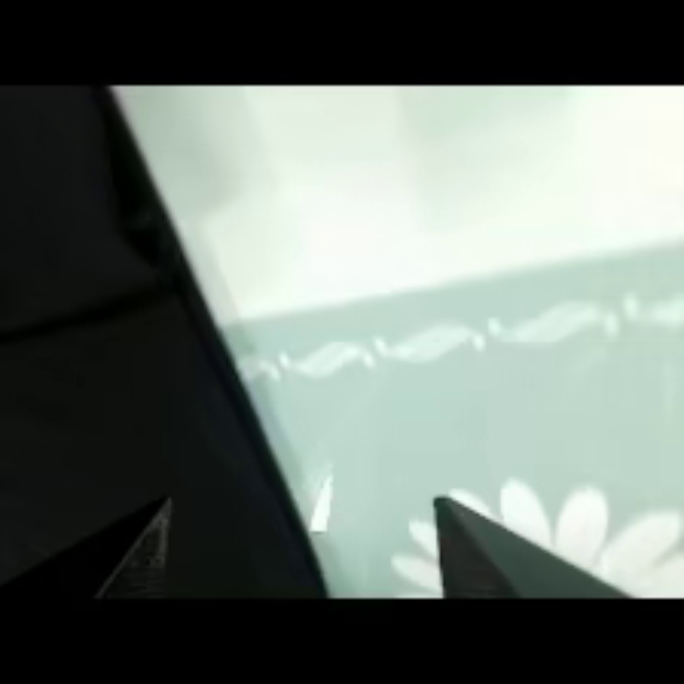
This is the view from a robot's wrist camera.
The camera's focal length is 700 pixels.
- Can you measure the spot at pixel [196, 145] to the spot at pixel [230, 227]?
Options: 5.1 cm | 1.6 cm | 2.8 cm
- 2.8 cm
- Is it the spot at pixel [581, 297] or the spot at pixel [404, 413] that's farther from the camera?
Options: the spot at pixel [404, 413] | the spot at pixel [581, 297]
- the spot at pixel [404, 413]
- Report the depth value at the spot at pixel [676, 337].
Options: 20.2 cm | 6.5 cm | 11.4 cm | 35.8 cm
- 20.2 cm
